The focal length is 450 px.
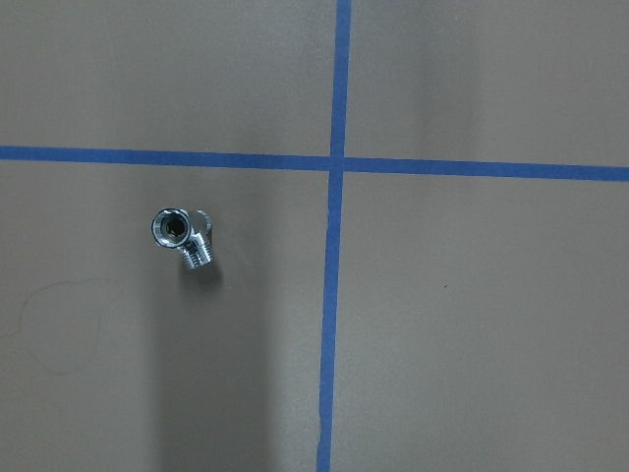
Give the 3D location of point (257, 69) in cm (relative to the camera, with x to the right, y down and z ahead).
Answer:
(-4.1, -11.7, 32.0)

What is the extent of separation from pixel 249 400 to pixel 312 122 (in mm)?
208

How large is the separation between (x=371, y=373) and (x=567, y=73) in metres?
0.253

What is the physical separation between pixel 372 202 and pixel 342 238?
3.4 cm

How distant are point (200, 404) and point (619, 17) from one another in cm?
40.5

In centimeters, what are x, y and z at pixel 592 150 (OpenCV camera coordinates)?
(19.4, -5.8, 31.7)

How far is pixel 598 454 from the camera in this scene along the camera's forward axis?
0.330 metres

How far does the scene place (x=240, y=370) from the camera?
0.333 meters

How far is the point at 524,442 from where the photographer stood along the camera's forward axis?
330 millimetres

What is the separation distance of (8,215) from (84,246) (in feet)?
0.198

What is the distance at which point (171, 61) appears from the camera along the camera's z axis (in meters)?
0.322

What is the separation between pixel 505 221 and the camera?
32.1 cm

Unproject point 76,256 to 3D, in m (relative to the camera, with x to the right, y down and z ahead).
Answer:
(-0.175, 0.016, 0.332)

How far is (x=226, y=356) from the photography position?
1.092ft

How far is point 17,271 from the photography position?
1.095 feet

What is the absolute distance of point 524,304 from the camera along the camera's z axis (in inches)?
12.78

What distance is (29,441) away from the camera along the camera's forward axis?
0.341 metres

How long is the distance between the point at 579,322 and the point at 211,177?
0.929ft
